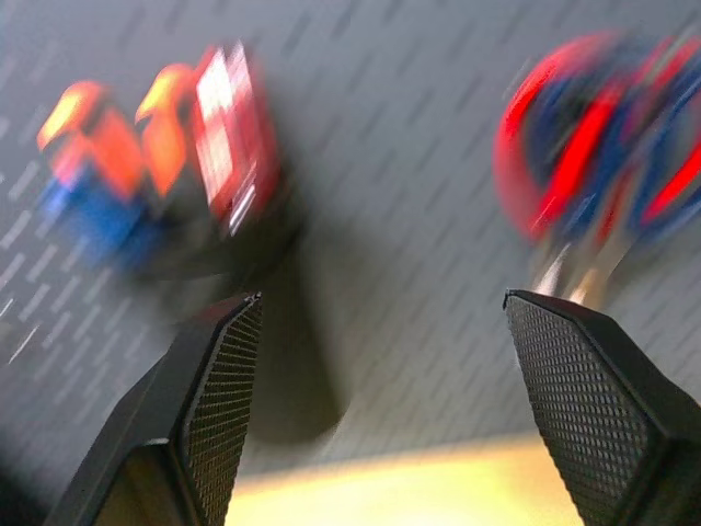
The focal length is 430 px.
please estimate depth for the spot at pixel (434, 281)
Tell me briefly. Approximately 27.9 cm.
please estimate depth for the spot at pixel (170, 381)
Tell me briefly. Approximately 6.6 cm.
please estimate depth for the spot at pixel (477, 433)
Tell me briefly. Approximately 35.4 cm.
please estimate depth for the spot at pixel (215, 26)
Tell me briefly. Approximately 20.8 cm.
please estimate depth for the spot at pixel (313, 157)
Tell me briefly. Approximately 23.9 cm.
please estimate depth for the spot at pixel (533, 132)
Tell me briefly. Approximately 22.0 cm.
